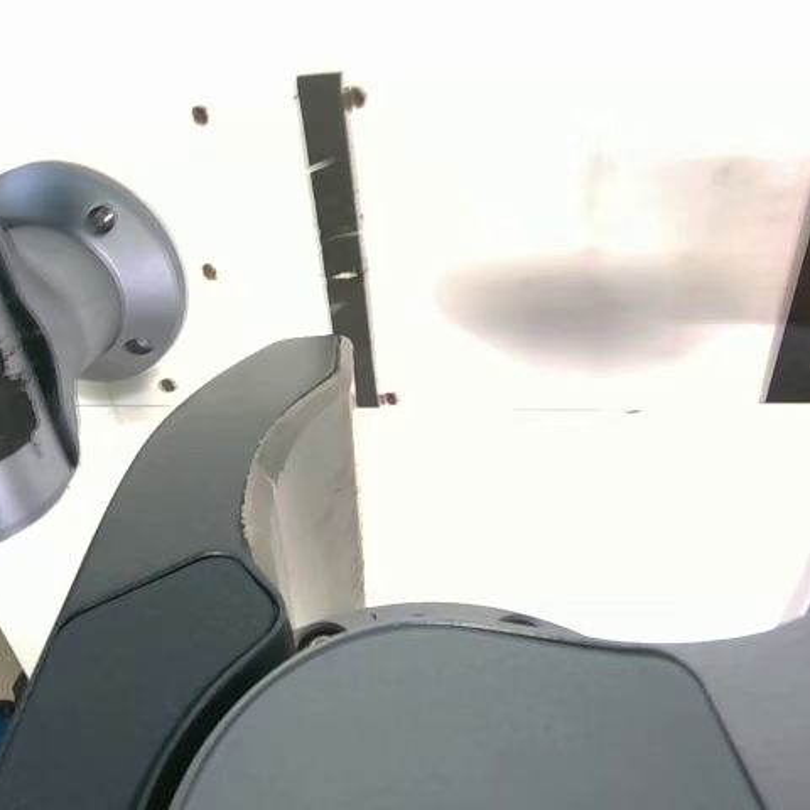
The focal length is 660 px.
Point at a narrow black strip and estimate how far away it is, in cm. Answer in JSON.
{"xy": [329, 167], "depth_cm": 26.6}
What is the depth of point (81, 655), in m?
0.065
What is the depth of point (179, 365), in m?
0.331
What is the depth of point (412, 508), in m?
0.356
